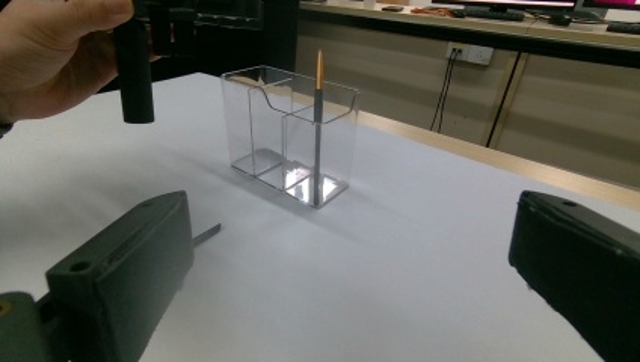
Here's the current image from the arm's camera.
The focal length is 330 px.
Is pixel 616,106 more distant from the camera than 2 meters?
No.

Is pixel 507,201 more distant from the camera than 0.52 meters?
No.

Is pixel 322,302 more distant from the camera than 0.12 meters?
Yes.

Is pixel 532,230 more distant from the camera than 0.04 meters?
Yes.

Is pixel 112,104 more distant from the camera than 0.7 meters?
No.

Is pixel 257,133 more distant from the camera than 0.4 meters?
No.

